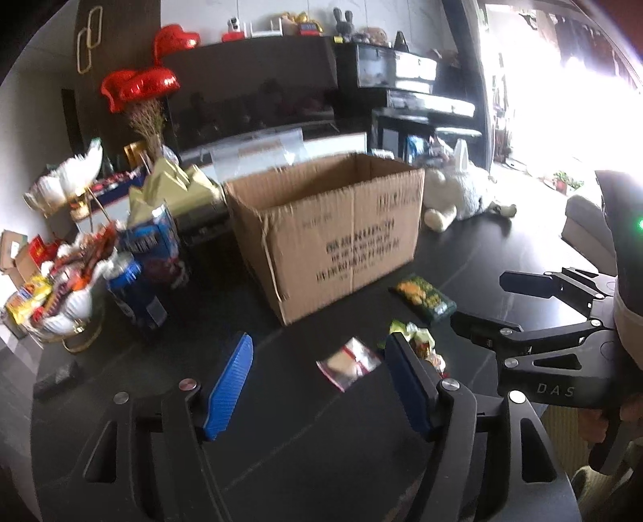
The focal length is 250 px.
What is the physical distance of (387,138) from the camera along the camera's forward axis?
1920 millimetres

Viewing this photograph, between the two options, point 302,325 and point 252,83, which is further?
point 252,83

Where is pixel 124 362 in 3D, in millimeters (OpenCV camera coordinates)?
(-278, 129, 257)

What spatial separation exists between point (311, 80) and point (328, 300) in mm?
1717

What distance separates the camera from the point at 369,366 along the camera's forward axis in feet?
0.824

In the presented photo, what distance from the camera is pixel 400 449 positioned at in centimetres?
18.0

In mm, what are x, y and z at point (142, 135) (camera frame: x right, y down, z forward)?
(-1083, -846, 1053)

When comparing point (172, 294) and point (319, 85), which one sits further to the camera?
point (319, 85)

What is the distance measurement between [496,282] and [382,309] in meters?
0.211

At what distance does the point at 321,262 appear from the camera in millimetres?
271

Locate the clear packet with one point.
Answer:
(348, 363)

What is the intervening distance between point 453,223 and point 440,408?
0.502m

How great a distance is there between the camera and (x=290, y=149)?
487 millimetres

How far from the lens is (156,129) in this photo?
1.057m

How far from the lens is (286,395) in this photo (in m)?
0.234

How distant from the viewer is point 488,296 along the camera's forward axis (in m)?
0.310

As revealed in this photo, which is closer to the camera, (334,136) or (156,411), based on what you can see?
(156,411)

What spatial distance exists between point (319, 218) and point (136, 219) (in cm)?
36.3

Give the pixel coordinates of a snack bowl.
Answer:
(68, 309)
